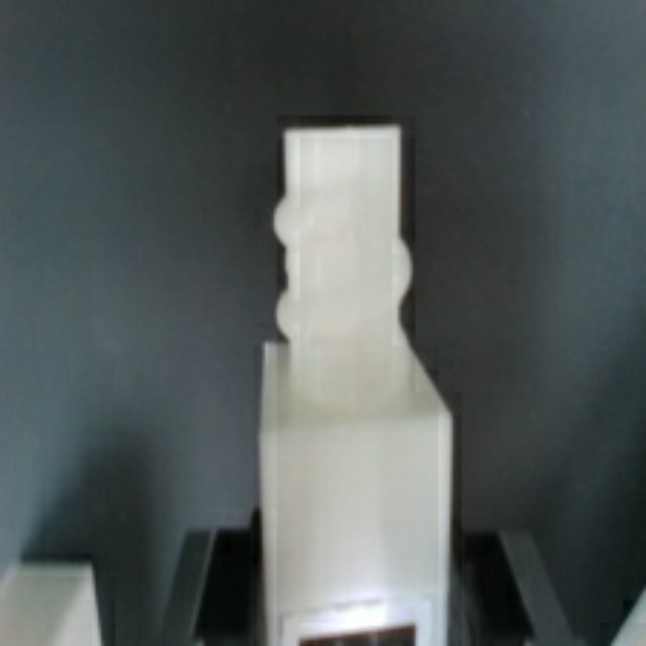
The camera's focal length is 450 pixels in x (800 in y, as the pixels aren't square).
Looking at this photo, what's the depth of pixel [511, 275]? Report lengths in m. Answer in a sentence.

The distance between the lens and pixel [511, 275] is 0.098 m.

Work out how far pixel [223, 235] is from the camera's viewpoint. Report lengths in m. Answer in a sentence.

The distance between the camera and pixel [223, 235] comes out to 0.100 m.

how far away is pixel [223, 235] from pixel [321, 200]
Report lengths in m. Answer in a sentence.

The distance of pixel [321, 200] from pixel [223, 235] is about 0.036 m.

How far off is pixel [21, 223] from pixel [376, 436]? Report lengths in m. Answer in a sentence.

The distance of pixel [376, 436] from pixel [21, 223] is about 0.086 m.

Which is at less depth: pixel [376, 436] or pixel [21, 223]? Answer in a sentence.

Looking at pixel [376, 436] and pixel [21, 223], what sits nearer the lens is pixel [376, 436].

